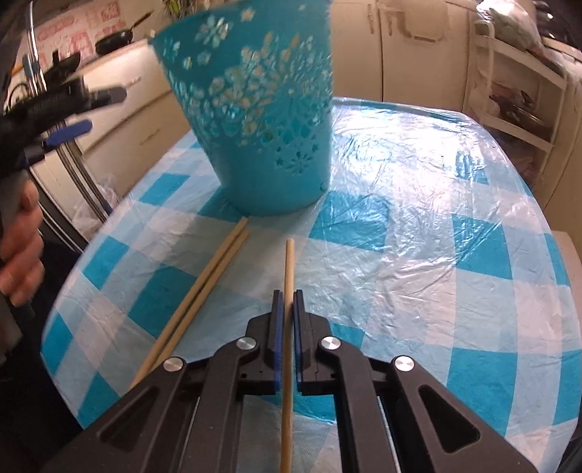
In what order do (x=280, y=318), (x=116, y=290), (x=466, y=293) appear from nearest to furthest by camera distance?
(x=280, y=318), (x=466, y=293), (x=116, y=290)

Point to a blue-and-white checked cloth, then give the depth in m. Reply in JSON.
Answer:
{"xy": [421, 252], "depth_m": 0.147}

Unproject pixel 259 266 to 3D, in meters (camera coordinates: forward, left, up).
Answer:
(0.162, 0.022, -0.021)

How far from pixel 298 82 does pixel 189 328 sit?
166mm

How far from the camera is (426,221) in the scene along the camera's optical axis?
0.536 feet

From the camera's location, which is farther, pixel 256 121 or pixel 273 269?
pixel 273 269

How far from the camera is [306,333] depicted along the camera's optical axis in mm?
86

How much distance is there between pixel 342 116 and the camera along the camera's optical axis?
295mm

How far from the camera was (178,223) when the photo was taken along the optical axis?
0.20 metres

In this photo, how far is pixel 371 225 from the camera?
169 mm

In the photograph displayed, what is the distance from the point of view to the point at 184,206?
8.67 inches

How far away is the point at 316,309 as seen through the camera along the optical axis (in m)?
0.14

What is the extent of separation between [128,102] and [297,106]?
117.8cm

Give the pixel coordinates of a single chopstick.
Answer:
[288,267]

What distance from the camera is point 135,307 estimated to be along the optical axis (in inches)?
5.92

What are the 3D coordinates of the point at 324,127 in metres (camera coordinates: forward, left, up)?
(0.150, -0.023, 0.076)

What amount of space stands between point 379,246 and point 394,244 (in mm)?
11

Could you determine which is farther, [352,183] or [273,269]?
[352,183]

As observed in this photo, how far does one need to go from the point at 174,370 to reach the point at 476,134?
1.315 feet

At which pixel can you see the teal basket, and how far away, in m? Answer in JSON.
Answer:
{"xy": [266, 112], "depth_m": 0.119}
